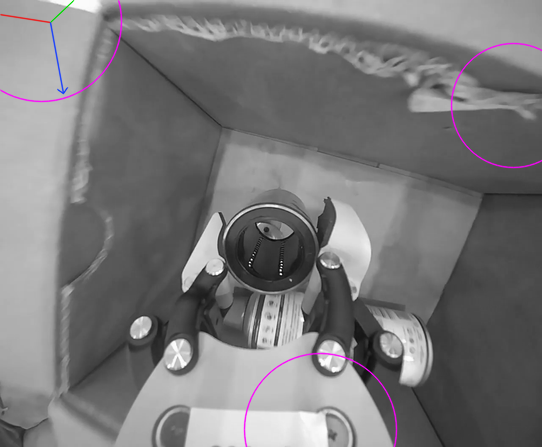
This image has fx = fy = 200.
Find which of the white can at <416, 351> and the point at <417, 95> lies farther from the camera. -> It's the white can at <416, 351>.
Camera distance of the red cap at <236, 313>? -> Roughly 204 millimetres.
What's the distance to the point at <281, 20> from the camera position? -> It's about 69 millimetres away.
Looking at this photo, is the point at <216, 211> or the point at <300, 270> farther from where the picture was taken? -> That's the point at <216, 211>.
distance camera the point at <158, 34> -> Roughly 86 millimetres from the viewpoint.
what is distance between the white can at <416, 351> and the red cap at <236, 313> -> Roughly 164 millimetres in a straight line.
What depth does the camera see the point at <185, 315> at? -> 71 millimetres.
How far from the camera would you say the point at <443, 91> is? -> Looks like 69 millimetres.
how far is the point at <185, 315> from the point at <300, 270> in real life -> Just about 57 millimetres.
